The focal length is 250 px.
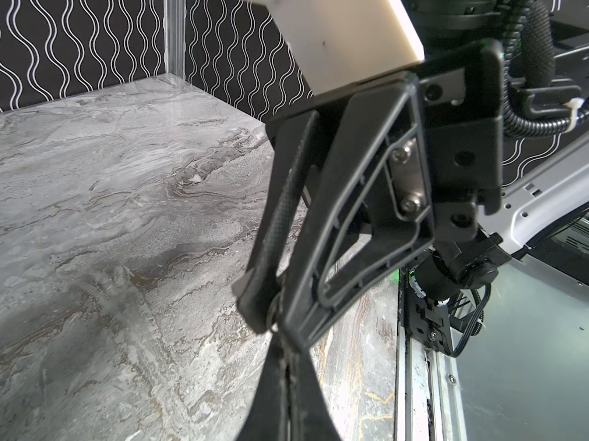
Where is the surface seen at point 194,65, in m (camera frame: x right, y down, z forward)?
(-0.288, -0.419, 0.688)

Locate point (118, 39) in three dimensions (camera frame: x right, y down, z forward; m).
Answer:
(-0.399, -0.383, 0.532)

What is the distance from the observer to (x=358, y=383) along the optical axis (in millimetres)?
309

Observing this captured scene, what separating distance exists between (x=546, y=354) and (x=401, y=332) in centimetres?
28.4

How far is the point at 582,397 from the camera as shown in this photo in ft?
1.324

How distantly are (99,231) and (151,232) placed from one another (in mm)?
59

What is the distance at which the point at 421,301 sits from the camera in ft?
1.333

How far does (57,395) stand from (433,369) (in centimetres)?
41.9

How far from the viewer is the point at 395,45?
0.285ft

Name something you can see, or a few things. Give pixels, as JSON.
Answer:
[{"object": "small metal key", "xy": [273, 309]}]

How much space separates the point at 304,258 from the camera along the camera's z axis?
6.9 cm

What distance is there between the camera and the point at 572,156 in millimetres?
283

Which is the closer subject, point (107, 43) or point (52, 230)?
point (52, 230)

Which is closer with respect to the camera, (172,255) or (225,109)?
(172,255)

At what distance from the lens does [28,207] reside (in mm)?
310

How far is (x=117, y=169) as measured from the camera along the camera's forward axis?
1.290ft

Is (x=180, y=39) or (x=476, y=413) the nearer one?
(x=476, y=413)

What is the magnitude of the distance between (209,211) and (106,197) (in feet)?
0.472
